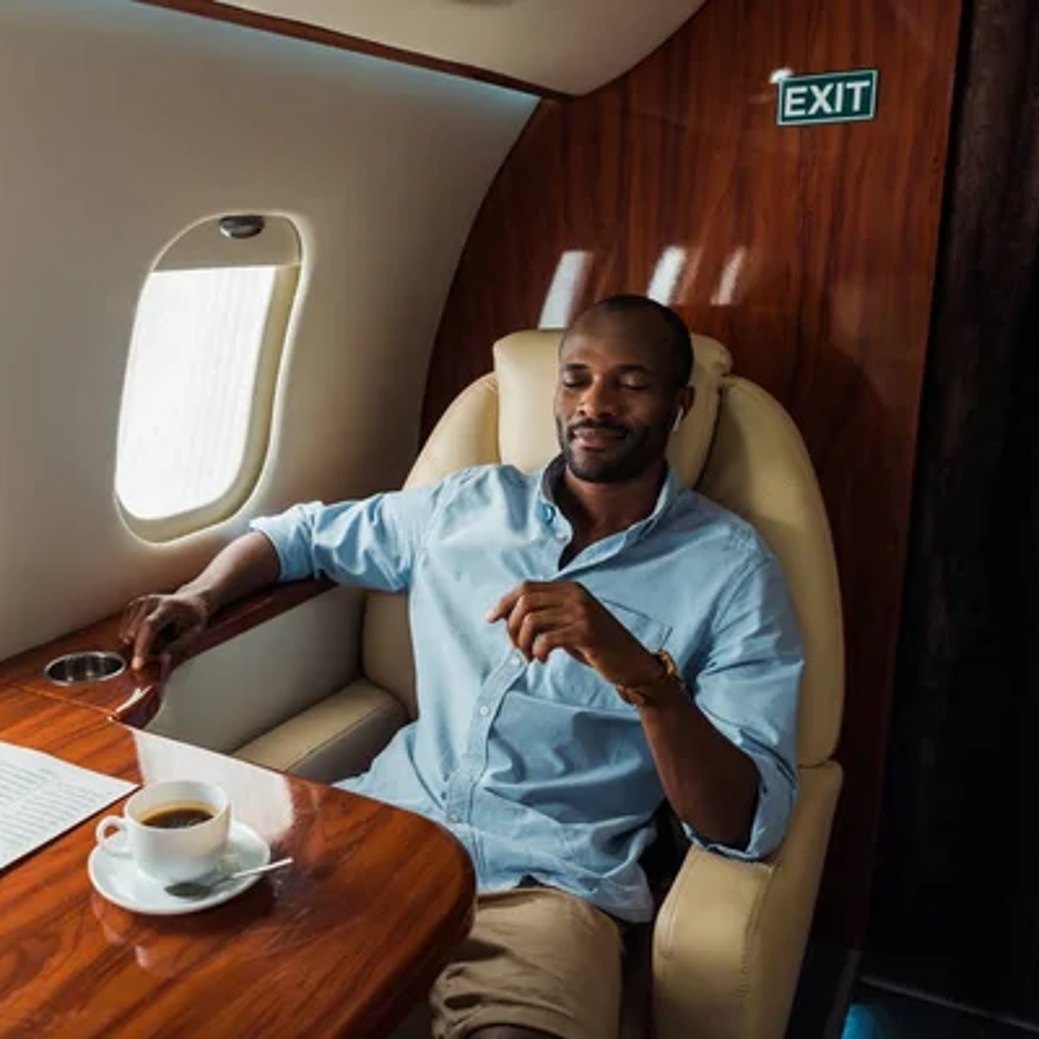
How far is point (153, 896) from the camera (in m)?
1.239
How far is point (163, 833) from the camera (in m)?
1.205
